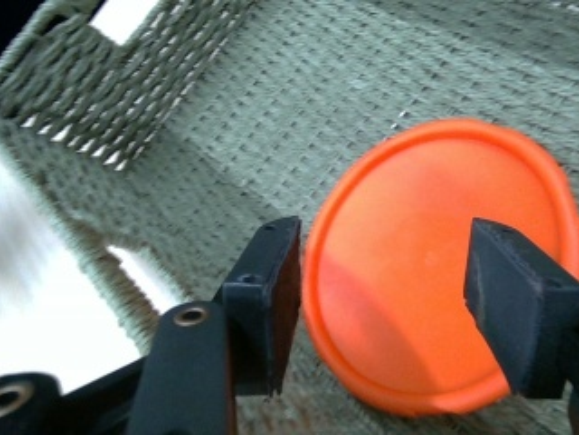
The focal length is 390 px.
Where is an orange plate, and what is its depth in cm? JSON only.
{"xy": [462, 169], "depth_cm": 20.7}
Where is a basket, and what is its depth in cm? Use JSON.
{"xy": [181, 135], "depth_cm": 33.1}
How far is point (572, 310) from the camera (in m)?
0.070
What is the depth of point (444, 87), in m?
0.253
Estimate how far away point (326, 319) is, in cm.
21.2
